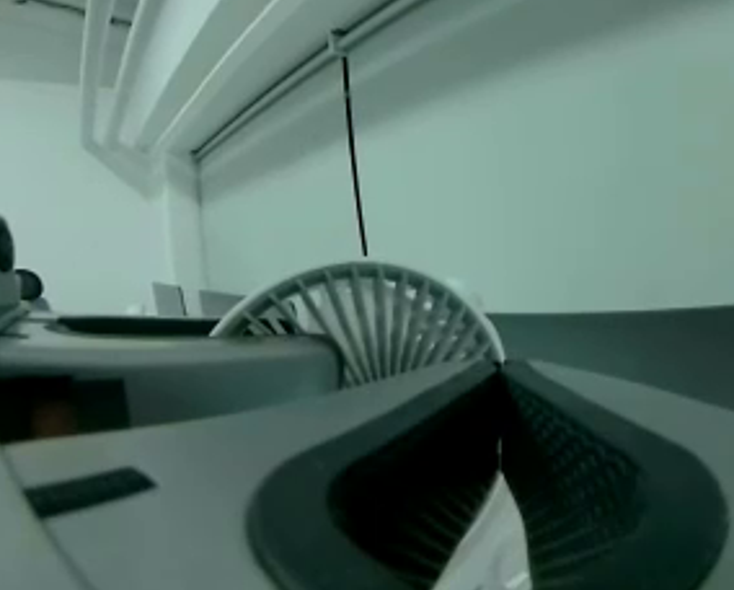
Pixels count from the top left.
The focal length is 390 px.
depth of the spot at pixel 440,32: 80.9 centimetres
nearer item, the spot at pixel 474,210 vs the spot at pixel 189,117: The spot at pixel 474,210
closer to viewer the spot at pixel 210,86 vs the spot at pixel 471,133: The spot at pixel 471,133
